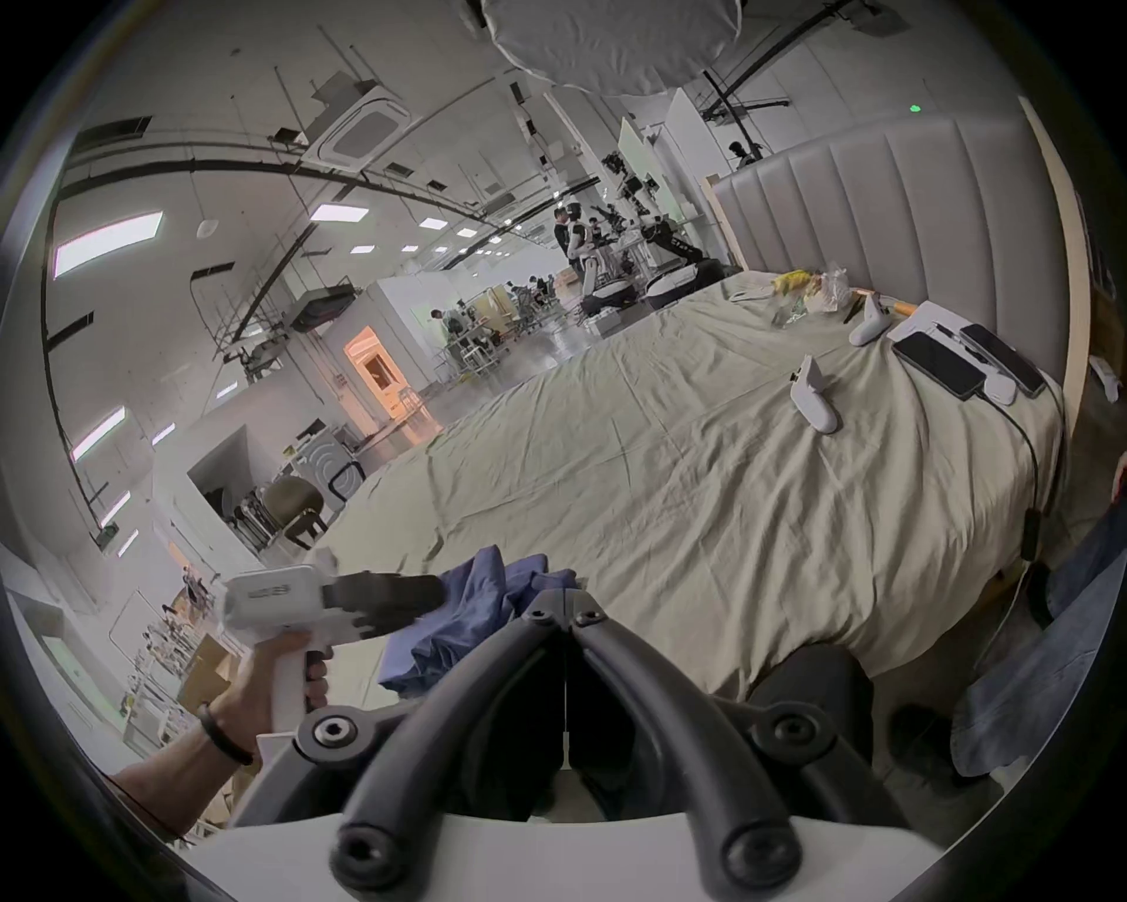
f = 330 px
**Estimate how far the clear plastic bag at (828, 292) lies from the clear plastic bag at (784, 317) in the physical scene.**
about 12 centimetres

